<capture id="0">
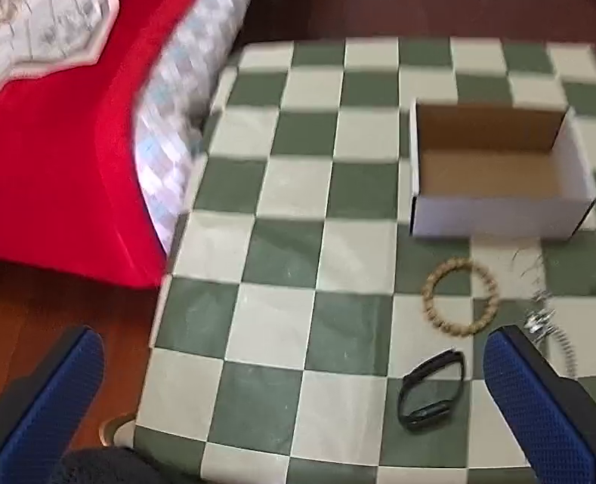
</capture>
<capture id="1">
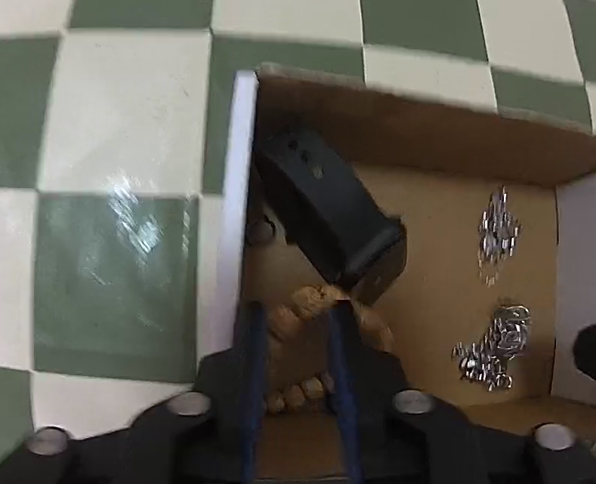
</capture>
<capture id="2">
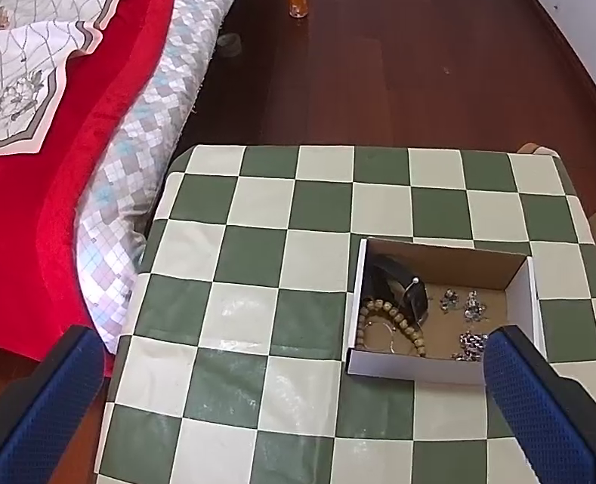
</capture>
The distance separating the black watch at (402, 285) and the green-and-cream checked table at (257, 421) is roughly 19.6 centimeters.
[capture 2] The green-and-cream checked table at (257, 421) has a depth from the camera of 42.9 centimeters.
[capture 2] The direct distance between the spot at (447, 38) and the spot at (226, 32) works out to 84.0 centimeters.
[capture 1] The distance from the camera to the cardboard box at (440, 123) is 15.8 centimeters.
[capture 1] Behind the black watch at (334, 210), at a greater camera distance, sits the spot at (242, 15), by 5.2 centimeters.
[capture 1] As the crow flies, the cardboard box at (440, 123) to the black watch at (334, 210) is 5.1 centimeters.
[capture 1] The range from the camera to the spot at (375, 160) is 20.0 centimeters.
